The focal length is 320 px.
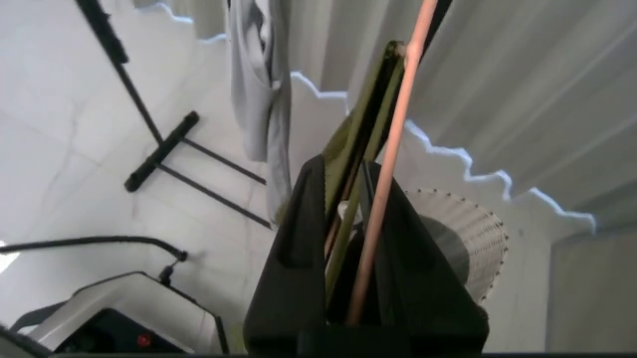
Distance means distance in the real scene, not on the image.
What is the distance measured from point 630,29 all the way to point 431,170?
76.4 cm

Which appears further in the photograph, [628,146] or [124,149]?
[124,149]

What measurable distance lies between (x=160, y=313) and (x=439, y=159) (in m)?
1.233

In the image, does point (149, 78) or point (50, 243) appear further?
point (149, 78)

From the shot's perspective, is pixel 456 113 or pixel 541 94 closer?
pixel 541 94

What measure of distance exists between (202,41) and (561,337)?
76.59 inches

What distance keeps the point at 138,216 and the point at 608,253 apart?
1.659 m

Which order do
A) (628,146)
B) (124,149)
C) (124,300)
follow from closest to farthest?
(124,300) < (628,146) < (124,149)

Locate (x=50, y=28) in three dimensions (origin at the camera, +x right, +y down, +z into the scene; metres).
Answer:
(-1.262, -0.712, 1.509)

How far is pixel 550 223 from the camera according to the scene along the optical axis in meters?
1.381

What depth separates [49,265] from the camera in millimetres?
1037

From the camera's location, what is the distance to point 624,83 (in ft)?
2.954

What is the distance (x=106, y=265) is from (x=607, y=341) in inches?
62.72

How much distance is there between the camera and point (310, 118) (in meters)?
1.443

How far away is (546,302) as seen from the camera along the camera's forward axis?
1.203 m

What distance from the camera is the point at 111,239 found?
1.104m

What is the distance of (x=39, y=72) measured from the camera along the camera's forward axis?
1.397 metres

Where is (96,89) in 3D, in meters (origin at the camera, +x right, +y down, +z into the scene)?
(-0.958, -0.388, 1.387)

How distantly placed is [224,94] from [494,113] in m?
1.125

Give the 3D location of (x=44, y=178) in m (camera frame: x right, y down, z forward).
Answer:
(-1.006, 0.003, 1.175)

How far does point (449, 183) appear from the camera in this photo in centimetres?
140.3

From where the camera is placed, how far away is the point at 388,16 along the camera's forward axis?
3.589 ft

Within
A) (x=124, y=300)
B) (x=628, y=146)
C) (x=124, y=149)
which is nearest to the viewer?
(x=124, y=300)
